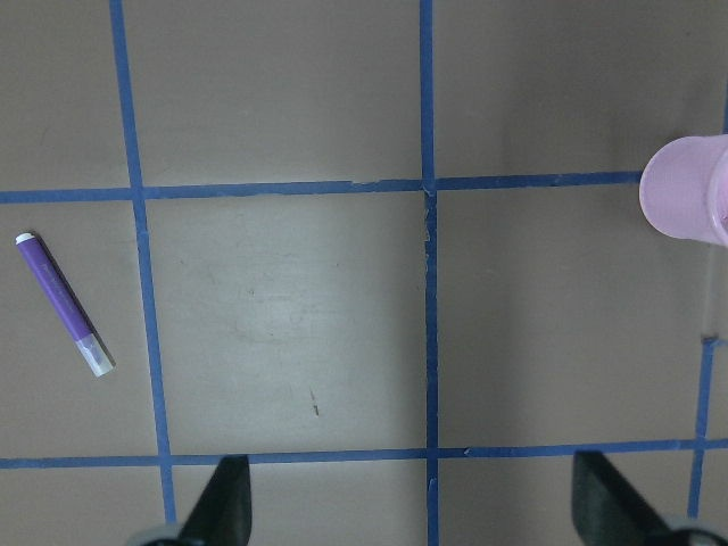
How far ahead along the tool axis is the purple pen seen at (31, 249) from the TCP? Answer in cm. ~27.8 cm
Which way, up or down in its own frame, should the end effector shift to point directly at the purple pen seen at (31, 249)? up
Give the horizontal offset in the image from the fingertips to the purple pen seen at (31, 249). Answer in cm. 29.1 cm left
